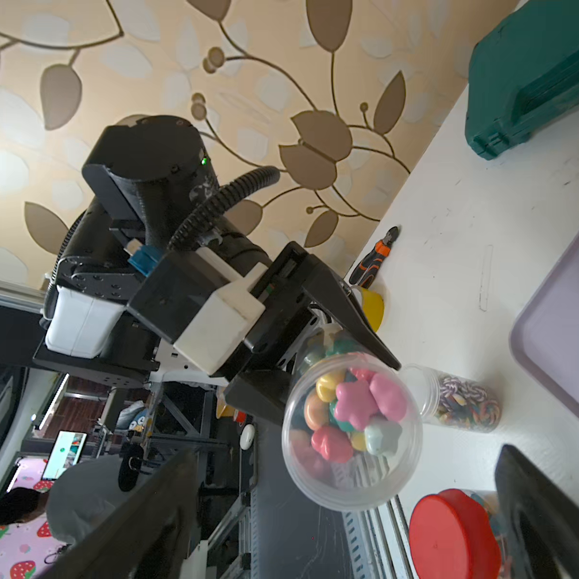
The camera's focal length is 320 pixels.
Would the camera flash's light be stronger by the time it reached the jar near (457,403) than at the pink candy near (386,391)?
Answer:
No
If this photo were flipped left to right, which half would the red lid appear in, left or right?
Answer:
Left
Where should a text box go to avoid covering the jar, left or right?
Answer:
Left
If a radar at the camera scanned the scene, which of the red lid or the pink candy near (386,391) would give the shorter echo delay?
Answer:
The pink candy
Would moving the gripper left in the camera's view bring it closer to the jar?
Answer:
No
